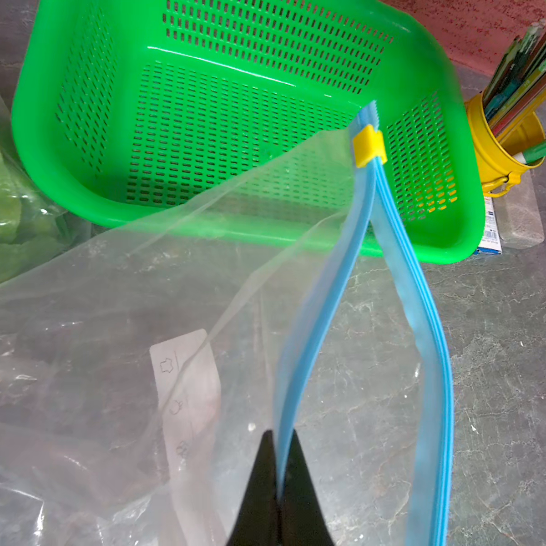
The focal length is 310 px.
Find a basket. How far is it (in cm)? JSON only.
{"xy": [420, 57], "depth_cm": 34.6}
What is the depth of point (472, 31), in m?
0.502
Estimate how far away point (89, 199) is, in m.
0.180
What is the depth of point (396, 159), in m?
0.380
